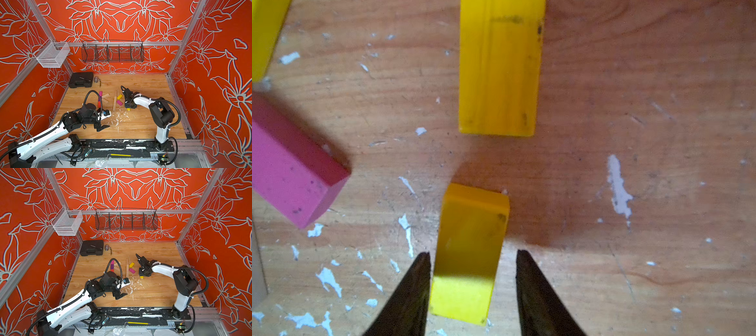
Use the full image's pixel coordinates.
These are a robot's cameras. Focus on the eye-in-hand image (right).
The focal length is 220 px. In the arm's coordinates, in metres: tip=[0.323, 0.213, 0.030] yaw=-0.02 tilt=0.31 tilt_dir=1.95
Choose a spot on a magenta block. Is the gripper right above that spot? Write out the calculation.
Magenta block: pixel (270, 157)
Where the gripper would land: (475, 263)
Error right in the image ~ -0.092 m
Error up in the image ~ 0.041 m
Image right, in the arm's axes = (cos(yaw), sin(yaw)) = (cos(-0.02), sin(-0.02)) = (1.000, -0.020)
Image up, in the arm's axes = (-sin(yaw), cos(yaw)) = (0.020, 1.000)
Move = error right * image right + error up * image up = -0.092 * (1.000, -0.020) + 0.041 * (0.020, 1.000) = (-0.091, 0.043) m
New position = tip + move = (0.323, 0.213) + (-0.091, 0.043) = (0.232, 0.256) m
Length of the move = sqrt((-0.091)**2 + 0.043**2) = 0.101 m
Lined up (within 0.02 m)? 0.101 >= 0.02, so no
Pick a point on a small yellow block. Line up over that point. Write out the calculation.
Small yellow block: pixel (473, 219)
Where the gripper would land: (475, 263)
Error right in the image ~ -0.001 m
Error up in the image ~ 0.019 m
Image right, in the arm's axes = (cos(yaw), sin(yaw)) = (cos(-0.02), sin(-0.02)) = (1.000, -0.020)
Image up, in the arm's axes = (-sin(yaw), cos(yaw)) = (0.020, 1.000)
Move = error right * image right + error up * image up = -0.001 * (1.000, -0.020) + 0.019 * (0.020, 1.000) = (-0.001, 0.019) m
New position = tip + move = (0.323, 0.213) + (-0.001, 0.019) = (0.322, 0.232) m
Length of the move = sqrt((-0.001)**2 + 0.019**2) = 0.019 m
Lined up already (within 0.02 m)? 0.019 < 0.02, so yes
